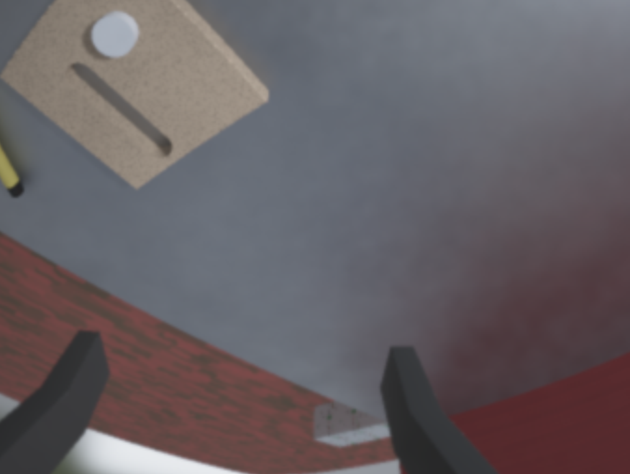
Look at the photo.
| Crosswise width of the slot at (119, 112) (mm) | 16 millimeters |
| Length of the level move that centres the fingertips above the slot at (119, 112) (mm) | 76 millimeters |
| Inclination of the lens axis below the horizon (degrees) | 42 deg |
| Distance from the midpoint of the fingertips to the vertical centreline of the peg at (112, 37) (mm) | 93 millimeters |
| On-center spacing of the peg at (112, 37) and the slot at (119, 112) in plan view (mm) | 44 millimeters |
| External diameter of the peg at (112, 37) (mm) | 20 millimeters |
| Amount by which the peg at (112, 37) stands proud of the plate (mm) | 6 millimeters |
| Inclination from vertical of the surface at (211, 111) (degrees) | 90 deg |
